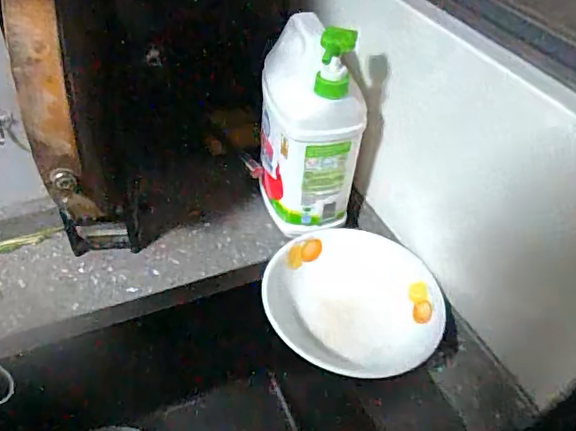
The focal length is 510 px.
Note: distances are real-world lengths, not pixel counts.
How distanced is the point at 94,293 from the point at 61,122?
0.25 metres

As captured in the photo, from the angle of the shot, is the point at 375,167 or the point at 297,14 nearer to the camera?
the point at 297,14

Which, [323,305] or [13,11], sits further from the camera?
[323,305]

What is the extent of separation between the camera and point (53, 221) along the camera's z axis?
60.5cm

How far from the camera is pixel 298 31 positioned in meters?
0.54

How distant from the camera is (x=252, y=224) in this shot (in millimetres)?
660

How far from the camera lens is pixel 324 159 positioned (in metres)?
0.54

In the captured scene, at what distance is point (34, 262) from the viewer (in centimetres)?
58.5

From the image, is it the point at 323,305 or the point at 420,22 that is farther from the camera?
the point at 323,305

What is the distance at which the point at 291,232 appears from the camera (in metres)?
0.62

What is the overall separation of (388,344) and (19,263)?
0.43 meters

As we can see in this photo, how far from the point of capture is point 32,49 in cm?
36.1

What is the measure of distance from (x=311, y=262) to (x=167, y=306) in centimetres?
16.9

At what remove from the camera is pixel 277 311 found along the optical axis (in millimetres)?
521

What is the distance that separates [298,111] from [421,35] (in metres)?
0.13

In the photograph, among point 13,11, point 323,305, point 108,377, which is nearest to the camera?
point 13,11

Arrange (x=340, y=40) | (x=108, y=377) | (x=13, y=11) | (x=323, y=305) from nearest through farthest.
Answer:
(x=13, y=11) < (x=340, y=40) < (x=108, y=377) < (x=323, y=305)

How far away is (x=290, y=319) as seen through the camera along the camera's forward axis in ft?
1.72

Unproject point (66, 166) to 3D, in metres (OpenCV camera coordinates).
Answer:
(-0.187, -0.042, 0.414)

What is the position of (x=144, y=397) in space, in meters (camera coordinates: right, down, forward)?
(-0.145, 0.184, 0.507)

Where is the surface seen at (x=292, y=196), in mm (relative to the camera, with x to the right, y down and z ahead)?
(4, -21, 583)

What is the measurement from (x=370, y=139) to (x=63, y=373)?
1.359 ft

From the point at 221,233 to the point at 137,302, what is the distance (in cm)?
13.9
